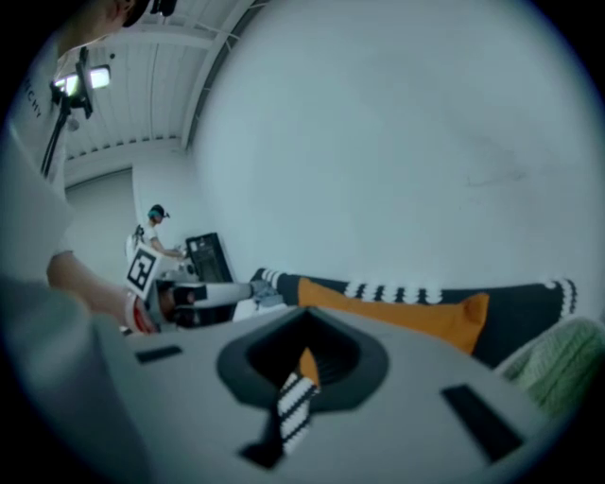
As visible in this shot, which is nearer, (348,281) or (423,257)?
(423,257)

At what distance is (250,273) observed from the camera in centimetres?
120.9

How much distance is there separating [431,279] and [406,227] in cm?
17.9

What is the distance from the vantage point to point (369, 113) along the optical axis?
1.076 feet

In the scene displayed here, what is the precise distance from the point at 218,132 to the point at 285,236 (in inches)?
49.10

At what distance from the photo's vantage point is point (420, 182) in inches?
12.09

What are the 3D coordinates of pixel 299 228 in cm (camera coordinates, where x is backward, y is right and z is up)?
(-65.7, -3.4, 4.4)

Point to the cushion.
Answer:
(397, 311)

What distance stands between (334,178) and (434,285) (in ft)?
1.574

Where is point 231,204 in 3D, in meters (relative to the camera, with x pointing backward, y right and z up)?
(-1.118, -0.646, 0.283)

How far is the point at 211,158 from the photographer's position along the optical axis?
1.263m

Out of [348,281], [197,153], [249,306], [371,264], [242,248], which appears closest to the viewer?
[371,264]

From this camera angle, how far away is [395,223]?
0.382 m

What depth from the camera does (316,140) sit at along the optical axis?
47.3cm

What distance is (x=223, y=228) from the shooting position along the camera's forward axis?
4.618ft

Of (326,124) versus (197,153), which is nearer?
(326,124)

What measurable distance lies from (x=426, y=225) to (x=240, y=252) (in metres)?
1.317

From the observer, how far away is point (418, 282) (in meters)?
0.366
